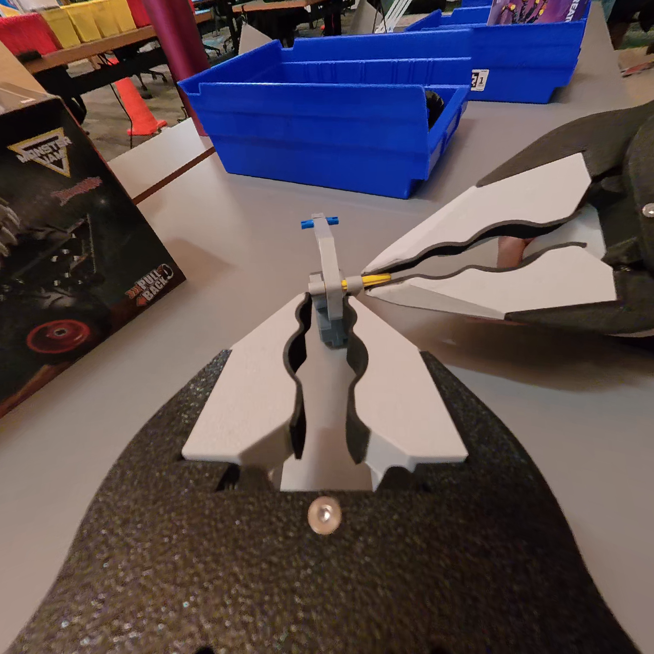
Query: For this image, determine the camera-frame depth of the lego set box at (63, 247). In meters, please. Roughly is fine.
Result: ~0.18 m
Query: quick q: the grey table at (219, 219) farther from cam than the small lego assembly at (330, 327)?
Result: Yes
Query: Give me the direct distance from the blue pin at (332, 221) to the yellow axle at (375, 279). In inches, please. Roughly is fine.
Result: ~2 in
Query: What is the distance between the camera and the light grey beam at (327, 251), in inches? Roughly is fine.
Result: ~5 in
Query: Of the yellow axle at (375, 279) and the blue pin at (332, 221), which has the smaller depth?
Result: The yellow axle
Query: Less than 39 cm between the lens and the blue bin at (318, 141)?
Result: Yes
